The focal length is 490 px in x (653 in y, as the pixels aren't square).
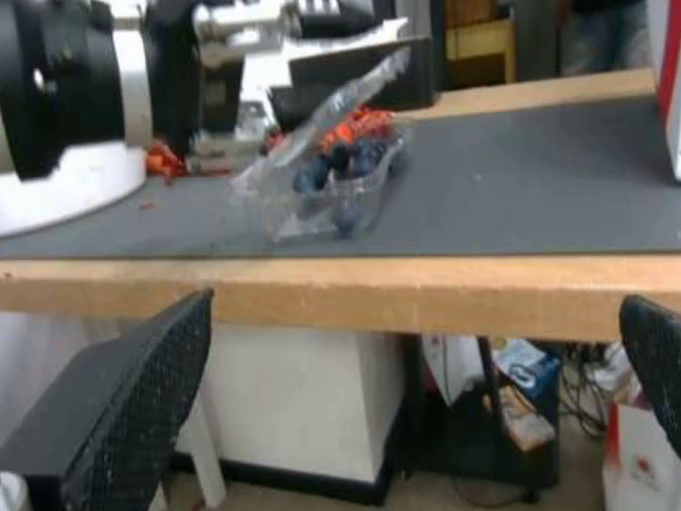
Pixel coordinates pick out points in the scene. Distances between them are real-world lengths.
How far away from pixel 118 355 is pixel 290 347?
1098 mm

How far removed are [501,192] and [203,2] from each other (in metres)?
0.22

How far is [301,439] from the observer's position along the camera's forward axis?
1.25m

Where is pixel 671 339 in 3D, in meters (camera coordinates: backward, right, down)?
(-0.095, 0.068, 0.013)

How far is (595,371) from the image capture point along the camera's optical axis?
1451mm

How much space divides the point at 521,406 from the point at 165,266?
3.626 feet

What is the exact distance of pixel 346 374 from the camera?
1136mm

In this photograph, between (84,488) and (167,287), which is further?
(167,287)

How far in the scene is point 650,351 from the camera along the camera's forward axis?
102 mm

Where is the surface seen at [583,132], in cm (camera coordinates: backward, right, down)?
(-45.6, 23.1, -8.8)

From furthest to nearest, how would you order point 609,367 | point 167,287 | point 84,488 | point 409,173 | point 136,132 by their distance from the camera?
point 609,367 > point 409,173 > point 167,287 > point 136,132 > point 84,488

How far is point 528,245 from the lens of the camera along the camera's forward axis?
0.27 meters

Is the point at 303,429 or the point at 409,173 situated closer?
the point at 409,173

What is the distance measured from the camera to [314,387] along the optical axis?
118.3cm

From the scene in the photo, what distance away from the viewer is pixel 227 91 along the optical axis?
0.27 metres

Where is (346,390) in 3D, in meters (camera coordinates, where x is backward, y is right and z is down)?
(-1.147, 0.015, 0.239)

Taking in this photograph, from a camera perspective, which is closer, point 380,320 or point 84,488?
point 84,488

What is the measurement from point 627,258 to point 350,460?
105.0 cm

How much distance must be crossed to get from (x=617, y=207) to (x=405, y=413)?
3.579 ft

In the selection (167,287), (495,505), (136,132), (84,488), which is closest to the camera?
(84,488)

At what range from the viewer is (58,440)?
7.4 centimetres

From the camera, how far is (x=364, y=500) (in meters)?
1.21

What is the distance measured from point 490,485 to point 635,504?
35.0 cm
